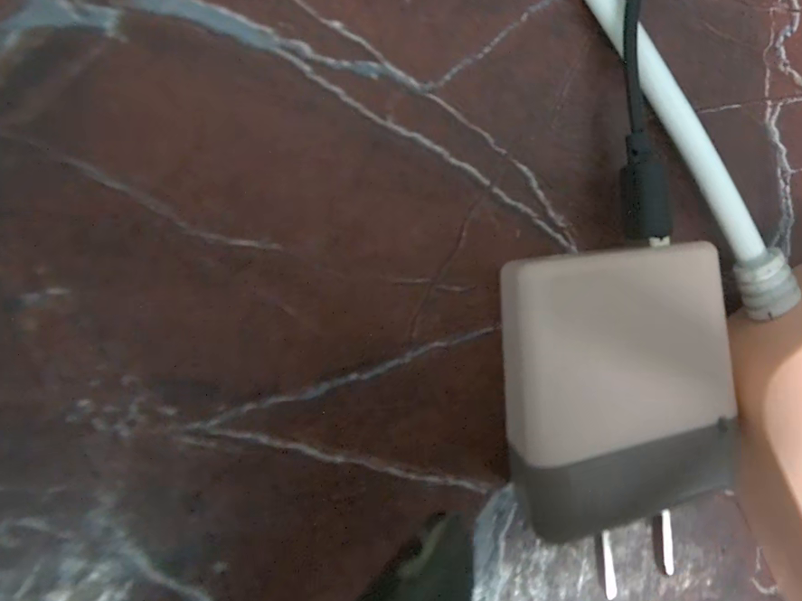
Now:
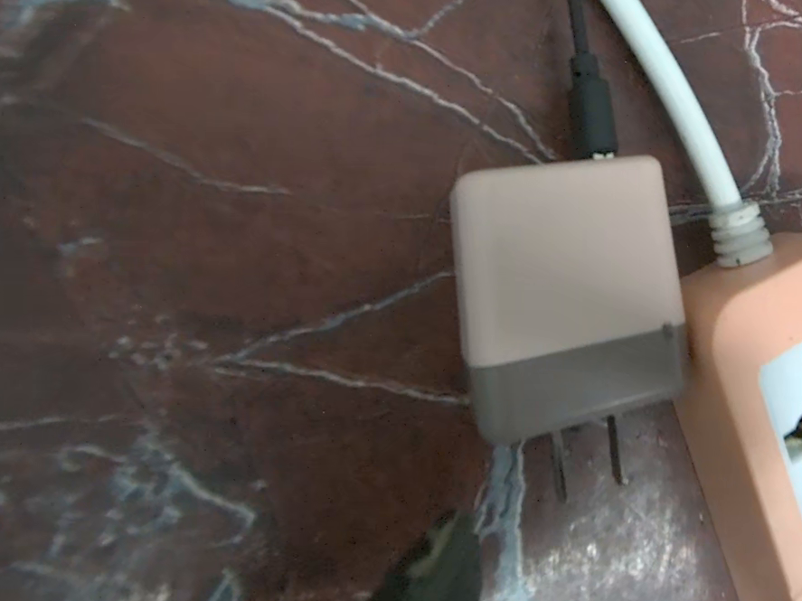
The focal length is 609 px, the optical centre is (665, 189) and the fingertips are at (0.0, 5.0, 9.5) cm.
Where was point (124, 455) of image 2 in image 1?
[71, 531]
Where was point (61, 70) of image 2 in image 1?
[43, 103]
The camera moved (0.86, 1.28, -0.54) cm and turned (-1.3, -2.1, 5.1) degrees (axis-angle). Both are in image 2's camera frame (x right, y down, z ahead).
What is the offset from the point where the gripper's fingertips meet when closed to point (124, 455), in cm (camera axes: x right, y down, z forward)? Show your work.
Same point in image 1: (71, 531)
Lens distortion: small
Without the rotation = (71, 531) rotated by (1.3, 2.1, -5.1) degrees = (150, 550)
Shift in y = 550 − 455 = 95 px
Pixels from centre = 550 − 189 = 361 px
Depth = (focal length × move down − pixels from centre × move ahead) ÷ shift = (609 × 1.28 − 361 × (-0.54)) ÷ 95 = (779.52 − (-194.94)) ÷ 95 = 974.46 ÷ 95 = 10.3 cm
Right of the camera ≈ -9.2 cm
Down from the camera ≈ 4.2 cm
From the fingertips = (right, down, depth) − fingertips = (-9.2, 4.2, 10.3) − (0.0, 5.0, 9.5) = (-9.2, -0.8, 0.8) cm
Between the fingers? no
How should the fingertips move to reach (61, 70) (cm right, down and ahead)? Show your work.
Same point in image 1: (43, 103)
Lens distortion: small
Without the rotation = (43, 103) rotated by (1.3, 2.1, -5.1) degrees = (80, 145)
Shift in y = 145 − 70 = 75 px
Pixels from centre = 145 − 189 = -44 px
Depth = (focal length × move down − pixels from centre × move ahead) ÷ shift = (609 × 1.28 − (-44) × (-0.54)) ÷ 75 = (779.52 − 23.76) ÷ 75 = 755.76 ÷ 75 = 10.1 cm
Right of the camera = (x − centre x) × depth ÷ focal length = (61 − 665) × 10.1 ÷ 609 = -10.0 cm
Down from the camera = (y − centre y) × depth ÷ focal length = (70 − 189) × 10.1 ÷ 609 = -2.0 cm
From the fingertips = (right, down, depth) − fingertips = (-10.0, -2.0, 10.1) − (0.0, 5.0, 9.5) = (-10.0, -7.0, 0.6) cm
Between the fingers? no
